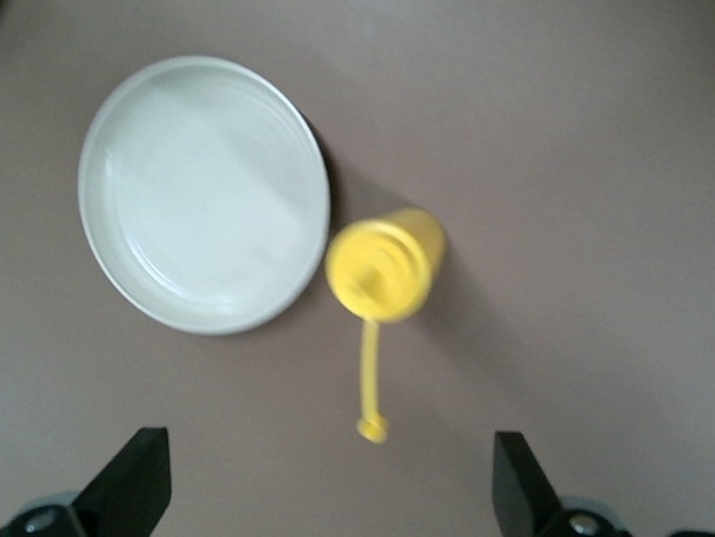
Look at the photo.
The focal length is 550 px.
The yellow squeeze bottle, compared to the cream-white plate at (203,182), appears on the right side in the image.
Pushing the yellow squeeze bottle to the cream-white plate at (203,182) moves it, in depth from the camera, farther
